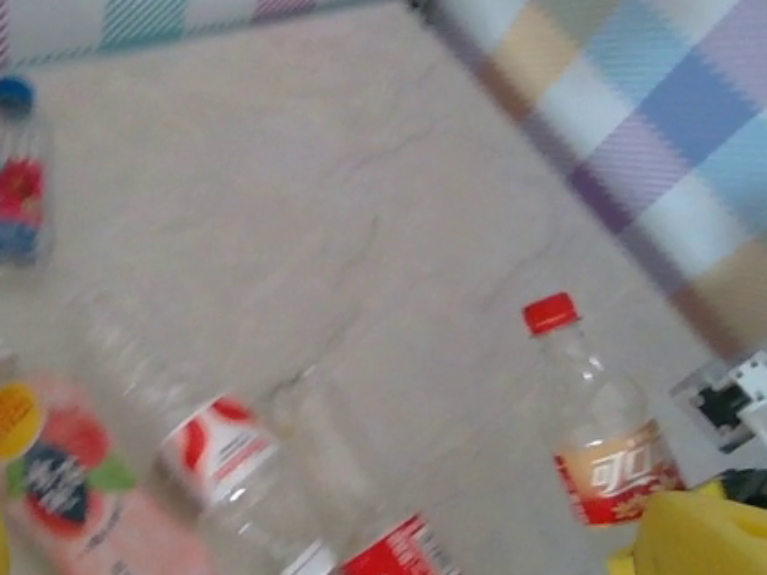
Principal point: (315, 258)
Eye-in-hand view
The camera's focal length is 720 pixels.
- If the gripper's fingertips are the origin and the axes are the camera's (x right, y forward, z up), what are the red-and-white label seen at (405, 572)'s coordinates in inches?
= (2.0, 12.9, -5.8)
